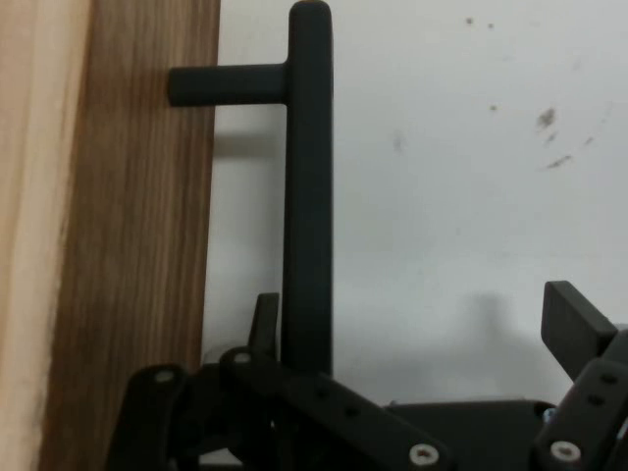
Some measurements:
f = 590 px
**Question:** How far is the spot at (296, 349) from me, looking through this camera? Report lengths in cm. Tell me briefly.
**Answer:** 16.3 cm.

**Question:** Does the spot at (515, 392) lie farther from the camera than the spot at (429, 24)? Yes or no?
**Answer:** no

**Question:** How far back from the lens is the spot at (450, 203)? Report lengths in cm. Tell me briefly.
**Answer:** Approximately 24.1 cm.

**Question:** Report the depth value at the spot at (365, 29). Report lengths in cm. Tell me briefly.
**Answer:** Around 26.8 cm.

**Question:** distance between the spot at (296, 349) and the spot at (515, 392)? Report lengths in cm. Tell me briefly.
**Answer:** Close to 9.8 cm.

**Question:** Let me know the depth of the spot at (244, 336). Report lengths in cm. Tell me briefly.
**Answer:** 23.5 cm from the camera.

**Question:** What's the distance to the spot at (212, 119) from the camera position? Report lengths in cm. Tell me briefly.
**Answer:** Depth: 26.1 cm.

